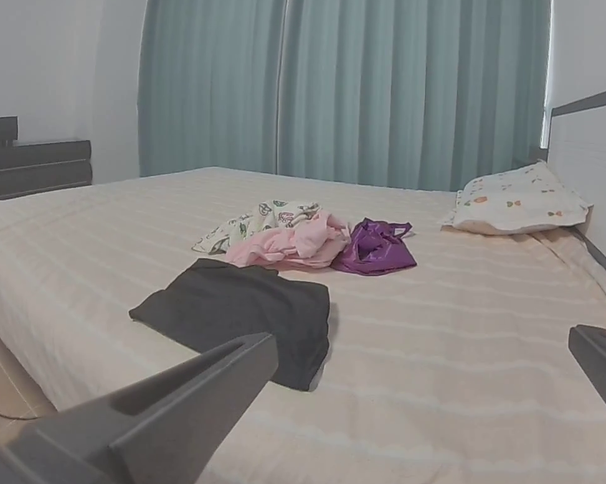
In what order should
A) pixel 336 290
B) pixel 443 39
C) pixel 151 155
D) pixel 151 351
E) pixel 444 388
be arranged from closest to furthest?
pixel 444 388 → pixel 151 351 → pixel 336 290 → pixel 443 39 → pixel 151 155

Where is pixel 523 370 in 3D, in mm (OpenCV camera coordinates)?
(269, 182, 349)

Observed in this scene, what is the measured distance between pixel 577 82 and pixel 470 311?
0.996m

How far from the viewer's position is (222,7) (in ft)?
7.086

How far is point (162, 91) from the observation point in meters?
2.671

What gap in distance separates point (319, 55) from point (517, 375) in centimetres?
208.6

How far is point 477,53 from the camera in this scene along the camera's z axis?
1432 mm

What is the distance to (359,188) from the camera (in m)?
1.557

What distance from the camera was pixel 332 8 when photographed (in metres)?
1.759

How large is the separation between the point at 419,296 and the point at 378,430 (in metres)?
0.303

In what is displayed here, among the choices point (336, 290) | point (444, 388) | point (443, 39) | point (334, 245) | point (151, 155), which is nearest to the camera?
point (444, 388)

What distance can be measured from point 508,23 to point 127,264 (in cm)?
203.9

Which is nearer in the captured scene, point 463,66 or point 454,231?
point 454,231

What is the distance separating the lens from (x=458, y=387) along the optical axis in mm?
356

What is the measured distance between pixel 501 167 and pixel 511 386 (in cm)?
166.5

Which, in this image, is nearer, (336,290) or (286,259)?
(336,290)

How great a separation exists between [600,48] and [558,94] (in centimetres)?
54.7

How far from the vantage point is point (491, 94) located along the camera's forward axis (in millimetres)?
1480

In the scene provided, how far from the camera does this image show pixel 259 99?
2.213 m

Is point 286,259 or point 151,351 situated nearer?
point 151,351

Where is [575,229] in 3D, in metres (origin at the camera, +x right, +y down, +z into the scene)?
(0.791, -0.004, 0.733)

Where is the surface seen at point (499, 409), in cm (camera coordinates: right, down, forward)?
(20.3, 20.1, 30.7)

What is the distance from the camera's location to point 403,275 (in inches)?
25.69
